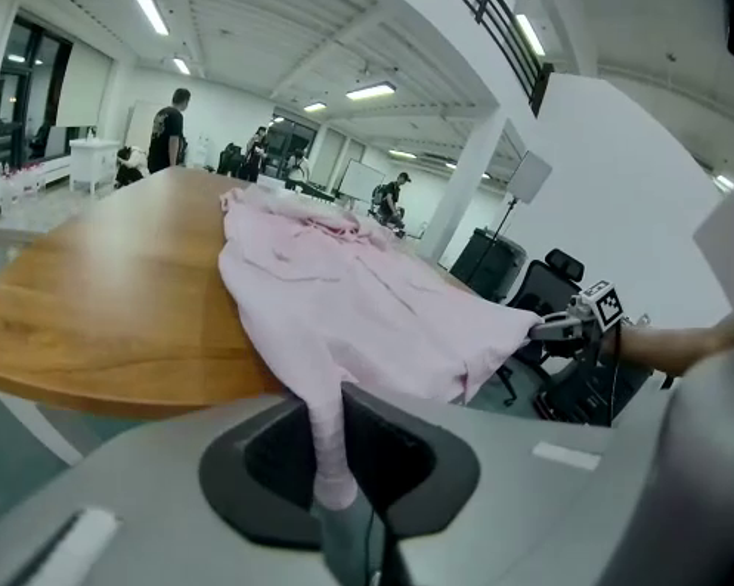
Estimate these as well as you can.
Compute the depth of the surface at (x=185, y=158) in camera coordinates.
4.10 m
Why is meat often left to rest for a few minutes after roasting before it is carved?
Resting helps the meat hold on to its juices when it is cut.
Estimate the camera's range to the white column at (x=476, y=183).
2.28 m
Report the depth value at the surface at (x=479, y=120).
2.02 m
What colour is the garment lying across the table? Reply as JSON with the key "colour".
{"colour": "pink"}
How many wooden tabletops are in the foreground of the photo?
There is one wooden tabletop in the foreground.
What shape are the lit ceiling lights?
The ceiling lights are long, narrow rectangles.
